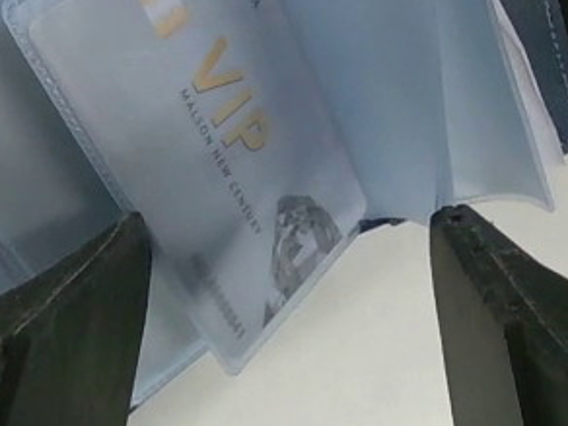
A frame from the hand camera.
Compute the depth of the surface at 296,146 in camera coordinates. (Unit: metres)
0.18m.

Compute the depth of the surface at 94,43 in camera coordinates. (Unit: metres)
0.14m.

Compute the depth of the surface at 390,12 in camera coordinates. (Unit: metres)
0.16m.

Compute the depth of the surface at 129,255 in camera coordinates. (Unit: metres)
0.13m.

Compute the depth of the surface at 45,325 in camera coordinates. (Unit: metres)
0.09m.

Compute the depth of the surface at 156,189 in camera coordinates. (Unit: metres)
0.16m.

